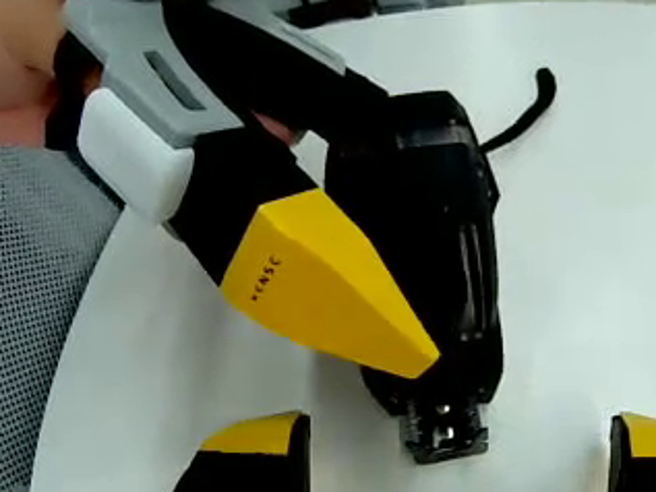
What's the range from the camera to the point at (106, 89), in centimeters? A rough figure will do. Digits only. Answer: 8
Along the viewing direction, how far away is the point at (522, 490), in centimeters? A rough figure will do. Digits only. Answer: 12
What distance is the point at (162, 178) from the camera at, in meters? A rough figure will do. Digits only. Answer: 0.08
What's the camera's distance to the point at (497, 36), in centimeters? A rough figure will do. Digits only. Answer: 35
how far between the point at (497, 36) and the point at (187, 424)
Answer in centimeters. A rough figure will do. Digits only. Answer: 39
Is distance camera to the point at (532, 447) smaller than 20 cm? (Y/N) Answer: Y
